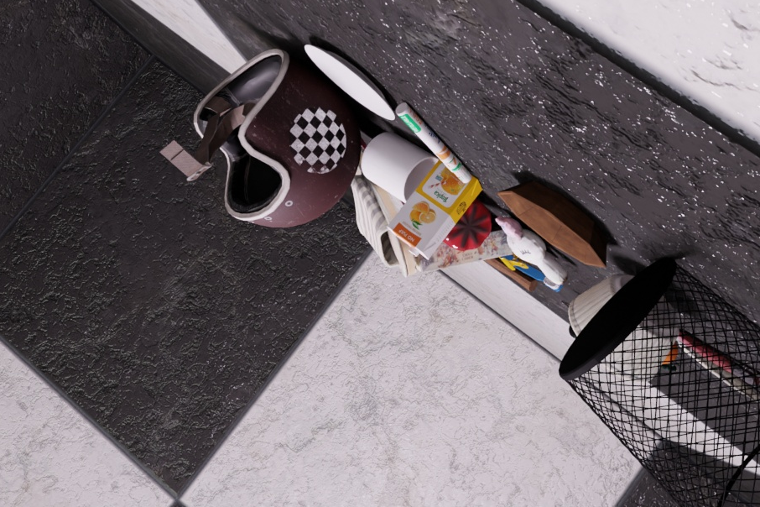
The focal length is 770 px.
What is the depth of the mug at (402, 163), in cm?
105.4
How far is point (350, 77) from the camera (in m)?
0.912
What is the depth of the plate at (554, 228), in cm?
79.8
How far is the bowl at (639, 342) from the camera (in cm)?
81.0
